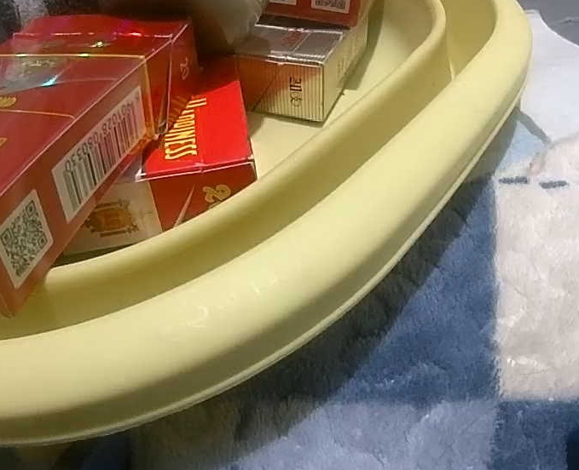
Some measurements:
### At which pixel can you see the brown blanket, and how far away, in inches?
No brown blanket visible

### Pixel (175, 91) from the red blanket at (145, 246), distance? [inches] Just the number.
Not in this picture

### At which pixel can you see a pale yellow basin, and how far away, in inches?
(205, 324), 4 inches

